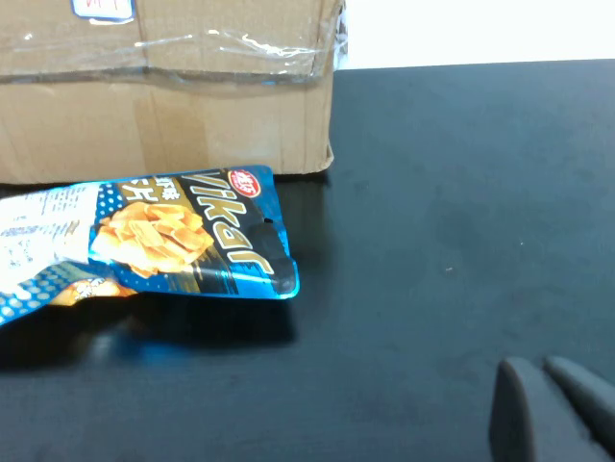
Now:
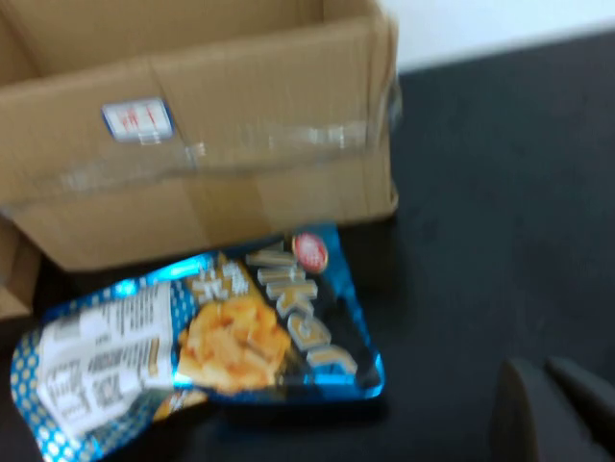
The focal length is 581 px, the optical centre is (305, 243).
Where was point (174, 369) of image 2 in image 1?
[91, 241]
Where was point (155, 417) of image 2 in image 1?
[59, 298]
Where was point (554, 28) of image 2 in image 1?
[488, 63]
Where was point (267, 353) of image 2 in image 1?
[188, 247]
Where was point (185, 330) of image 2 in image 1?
[109, 217]
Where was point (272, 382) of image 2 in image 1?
[189, 269]
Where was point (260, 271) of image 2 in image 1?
[193, 187]
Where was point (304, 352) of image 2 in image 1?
[225, 251]
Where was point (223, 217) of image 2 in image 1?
[164, 139]
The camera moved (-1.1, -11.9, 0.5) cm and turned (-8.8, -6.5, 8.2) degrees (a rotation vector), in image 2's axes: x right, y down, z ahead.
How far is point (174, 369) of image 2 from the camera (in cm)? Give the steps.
Match in image 1: (91, 241)
Lens distortion: small
Corrected for the turn = (91, 241) rotated by (8.8, 6.5, -8.2) degrees = (157, 178)
Parallax in y = 178 − 369 = -191 px
Pixels from centre = 178 − 243 = -65 px
Depth = (focal length × move down − pixels from centre × move ahead) / parallax = (581 × (-11.9) − (-65) × 0.5) / (-191) = (-6913.9 − (-32.5)) / (-191) = -6881.4 / (-191) = 36.0 cm
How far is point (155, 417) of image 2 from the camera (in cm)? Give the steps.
Match in image 1: (59, 298)
Lens distortion: small
Corrected for the turn = (59, 298) rotated by (8.8, 6.5, -8.2) degrees = (138, 237)
Parallax in y = 237 − 417 = -180 px
Pixels from centre = 237 − 243 = -6 px
Depth = (focal length × move down − pixels from centre × move ahead) / parallax = (581 × (-11.9) − (-6) × 0.5) / (-180) = (-6913.9 − (-3)) / (-180) = -6910.9 / (-180) = 38.4 cm
